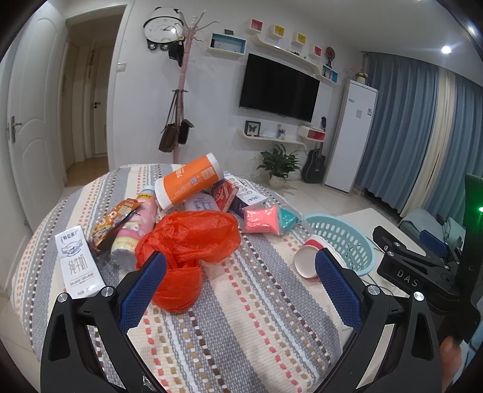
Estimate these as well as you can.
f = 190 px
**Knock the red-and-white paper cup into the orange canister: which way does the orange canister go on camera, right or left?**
Left

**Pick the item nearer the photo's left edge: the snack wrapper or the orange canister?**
The snack wrapper

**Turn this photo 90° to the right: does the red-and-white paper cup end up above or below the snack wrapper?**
Below

